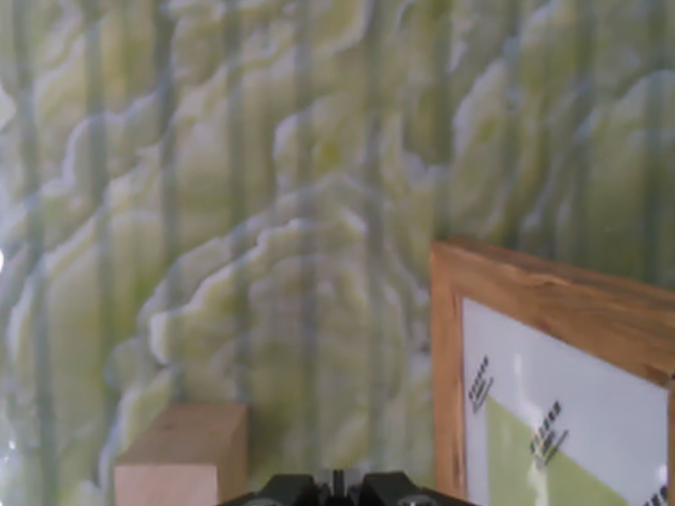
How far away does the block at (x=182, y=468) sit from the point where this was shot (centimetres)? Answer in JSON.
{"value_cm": 39.7}
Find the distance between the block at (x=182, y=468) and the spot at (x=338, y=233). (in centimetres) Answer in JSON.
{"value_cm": 16.3}
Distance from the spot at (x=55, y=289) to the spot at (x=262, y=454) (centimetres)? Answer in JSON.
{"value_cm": 15.8}
